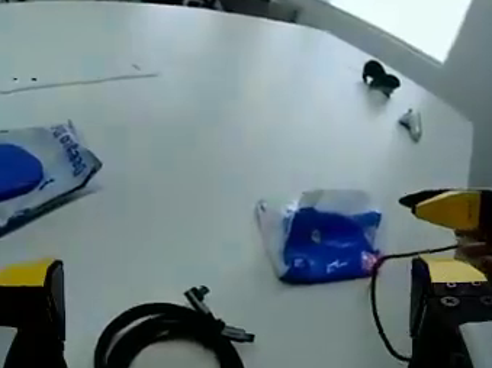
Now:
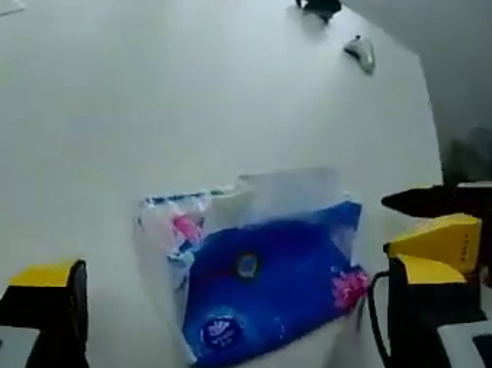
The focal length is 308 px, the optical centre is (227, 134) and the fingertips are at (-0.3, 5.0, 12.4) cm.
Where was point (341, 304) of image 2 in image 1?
[366, 268]
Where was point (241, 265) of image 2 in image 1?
[313, 234]
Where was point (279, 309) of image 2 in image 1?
[332, 261]
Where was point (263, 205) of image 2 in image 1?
[325, 203]
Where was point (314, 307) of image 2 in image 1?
[350, 265]
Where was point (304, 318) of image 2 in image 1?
[344, 268]
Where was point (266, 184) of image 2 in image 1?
[327, 194]
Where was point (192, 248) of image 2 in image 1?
[292, 212]
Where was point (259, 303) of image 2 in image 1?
[321, 256]
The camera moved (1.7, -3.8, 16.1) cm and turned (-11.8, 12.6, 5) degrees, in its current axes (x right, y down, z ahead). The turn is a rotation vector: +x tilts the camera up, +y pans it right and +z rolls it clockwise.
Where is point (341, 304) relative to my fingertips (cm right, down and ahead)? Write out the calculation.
In image 1: (366, 268)
Lens distortion: large, but it has little effect on this depth
Corrected for the turn = (366, 268) rotated by (11.8, -12.6, -5) degrees = (292, 183)
Shift in y = 183 − 304 = -121 px
Pixels from centre = 183 − 134 = 49 px
Depth = (focal length × move down − pixels from centre × move ahead) / shift = (308 × (-3.8) − 49 × 16.1) / (-121) = (-1170.4 − 788.9) / (-121) = -1959.3 / (-121) = 16.2 cm
Right of the camera ≈ 7.1 cm
Down from the camera ≈ 10.7 cm
From the fingertips = (right, down, depth) − fingertips = (7.1, 10.7, 16.2) − (-0.3, 5.0, 12.4) = (7.4, 5.7, 3.8) cm
Between the fingers? no
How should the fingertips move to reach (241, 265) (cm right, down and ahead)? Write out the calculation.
In image 1: (313, 234)
Lens distortion: small
Corrected for the turn = (313, 234) rotated by (11.8, -12.6, -5) degrees = (246, 161)
Shift in y = 161 − 265 = -104 px
Pixels from centre = 161 − 134 = 27 px
Depth = (focal length × move down − pixels from centre × move ahead) / shift = (308 × (-3.8) − 27 × 16.1) / (-104) = (-1170.4 − 434.7) / (-104) = -1605.1 / (-104) = 15.4 cm
Right of the camera ≈ 0.7 cm
Down from the camera ≈ 7.0 cm
From the fingertips = (right, down, depth) − fingertips = (0.7, 7.0, 15.4) − (-0.3, 5.0, 12.4) = (1.0, 2.0, 3.0) cm
Between the fingers? no
